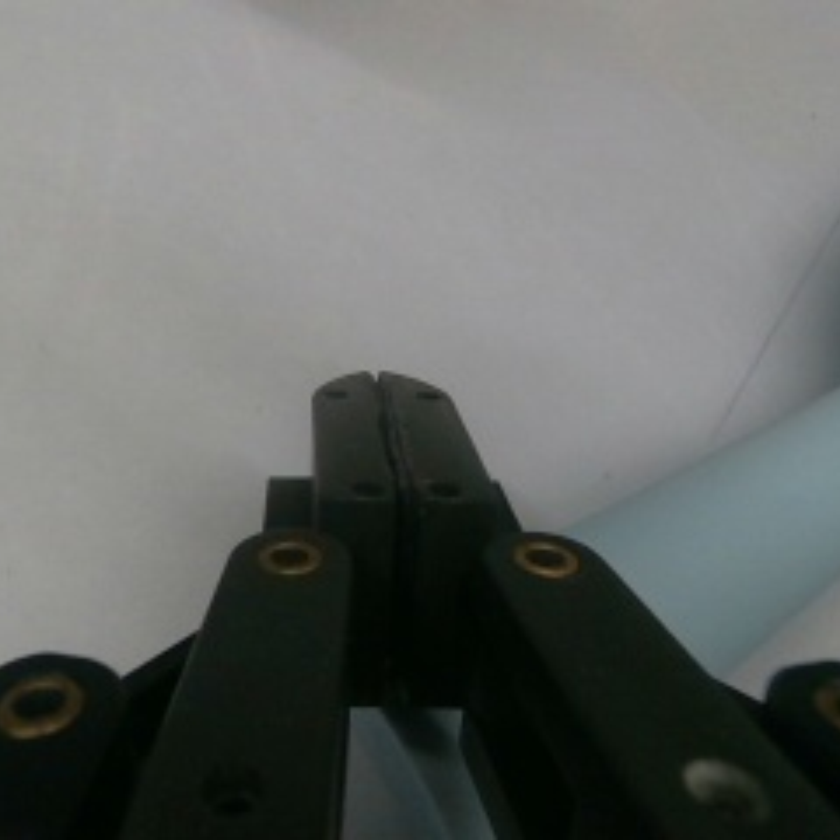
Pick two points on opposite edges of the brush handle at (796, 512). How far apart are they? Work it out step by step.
Actual size ≈ 2.2 cm
Edges: (755, 438), (831, 575)
Size in pixels = √((831 - 755)² + (575 - 438)²) = 157 px
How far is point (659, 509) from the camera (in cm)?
9.5
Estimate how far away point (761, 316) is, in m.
0.14
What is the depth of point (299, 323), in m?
0.14
